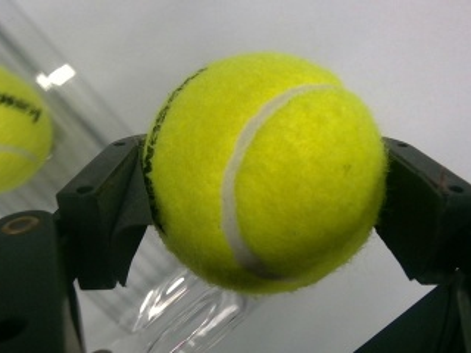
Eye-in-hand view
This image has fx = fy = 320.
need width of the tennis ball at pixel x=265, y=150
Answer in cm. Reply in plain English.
A gripper closing on the tennis ball at pixel x=265, y=150 needs an opening of about 6.8 cm.
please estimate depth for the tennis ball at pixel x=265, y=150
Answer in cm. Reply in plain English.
In camera coordinates, the tennis ball at pixel x=265, y=150 has a depth of 7.5 cm.
